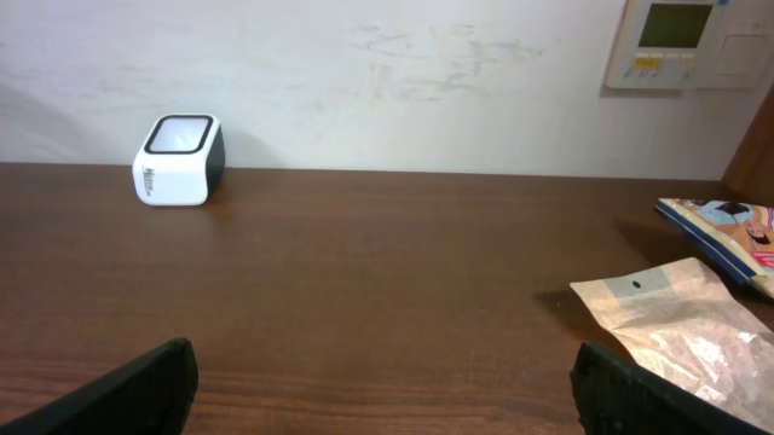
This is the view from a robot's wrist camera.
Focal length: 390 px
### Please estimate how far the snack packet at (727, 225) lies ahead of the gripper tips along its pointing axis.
Approximately 26.1 centimeters

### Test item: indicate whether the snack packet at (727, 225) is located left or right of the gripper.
Right

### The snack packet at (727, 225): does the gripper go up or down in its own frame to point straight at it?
Down

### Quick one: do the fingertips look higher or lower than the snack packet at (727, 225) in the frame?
Lower

